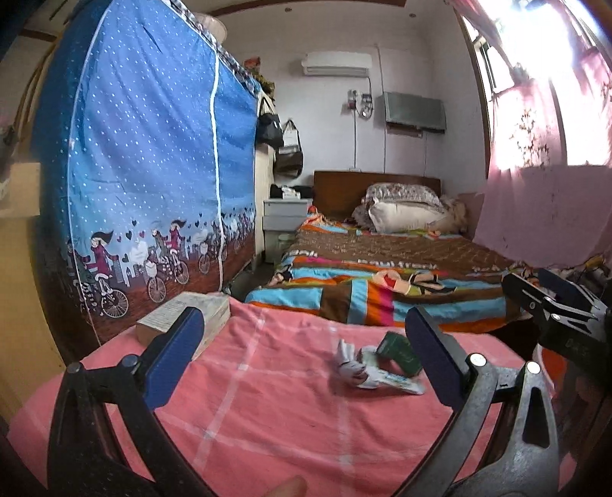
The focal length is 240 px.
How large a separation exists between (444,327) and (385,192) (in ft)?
5.416

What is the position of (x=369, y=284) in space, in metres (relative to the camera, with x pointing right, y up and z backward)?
(0.164, -0.093, -0.591)

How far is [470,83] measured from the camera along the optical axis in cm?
134.7

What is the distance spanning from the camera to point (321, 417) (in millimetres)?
164

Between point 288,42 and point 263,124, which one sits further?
point 288,42

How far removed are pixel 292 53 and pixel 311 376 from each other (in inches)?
124.35

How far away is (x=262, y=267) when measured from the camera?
6.849 feet

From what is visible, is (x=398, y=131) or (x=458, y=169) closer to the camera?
(x=458, y=169)

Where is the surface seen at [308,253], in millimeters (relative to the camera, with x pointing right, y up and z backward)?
(11, -24, -1075)

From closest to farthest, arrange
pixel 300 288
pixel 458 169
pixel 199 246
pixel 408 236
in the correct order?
pixel 300 288 → pixel 199 246 → pixel 408 236 → pixel 458 169

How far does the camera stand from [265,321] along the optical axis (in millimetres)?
320

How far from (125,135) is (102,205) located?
22.3 centimetres

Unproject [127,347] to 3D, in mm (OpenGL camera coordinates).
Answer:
(-222, -125, -212)

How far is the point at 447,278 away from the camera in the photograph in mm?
799

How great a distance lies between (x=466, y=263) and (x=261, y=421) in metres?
1.198

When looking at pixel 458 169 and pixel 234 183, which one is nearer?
pixel 234 183

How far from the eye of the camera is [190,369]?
205mm

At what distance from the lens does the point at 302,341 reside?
0.284 m

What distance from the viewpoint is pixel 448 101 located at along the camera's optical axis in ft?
6.060

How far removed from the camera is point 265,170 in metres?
2.110

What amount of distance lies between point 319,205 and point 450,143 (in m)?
1.621

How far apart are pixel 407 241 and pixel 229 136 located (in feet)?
4.292

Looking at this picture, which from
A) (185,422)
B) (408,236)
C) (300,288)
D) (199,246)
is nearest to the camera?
(185,422)
